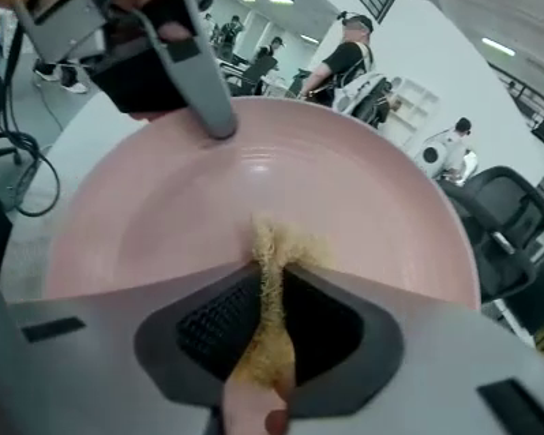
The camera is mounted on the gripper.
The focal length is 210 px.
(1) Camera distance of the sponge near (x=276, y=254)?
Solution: 12 cm
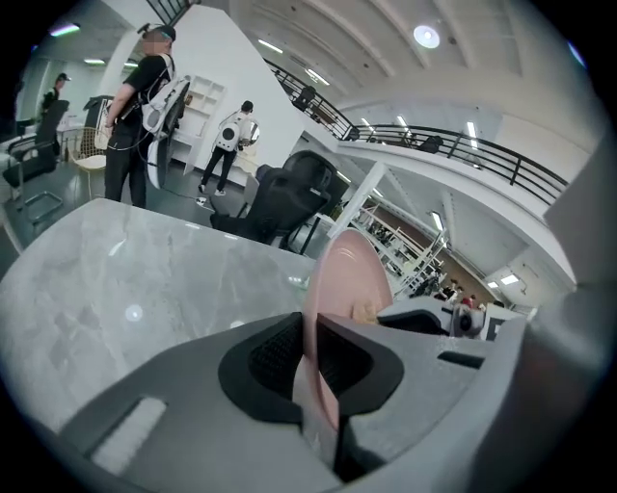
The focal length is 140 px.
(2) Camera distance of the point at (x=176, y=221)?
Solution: 38 cm
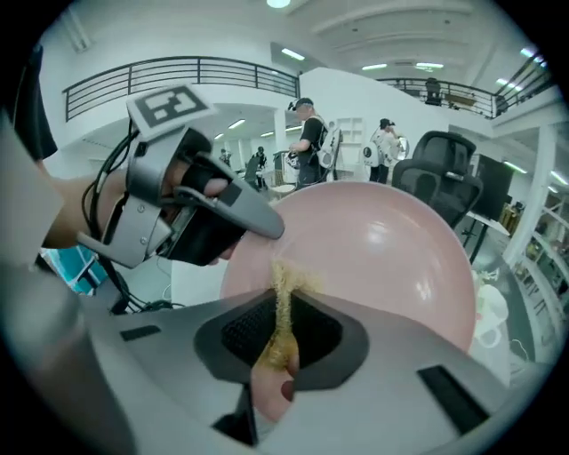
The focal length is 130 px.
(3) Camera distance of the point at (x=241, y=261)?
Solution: 13 cm
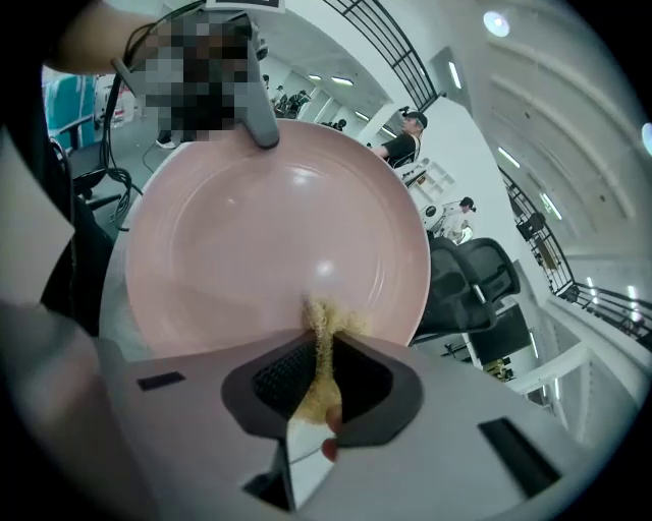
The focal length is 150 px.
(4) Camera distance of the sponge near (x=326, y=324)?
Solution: 11 cm
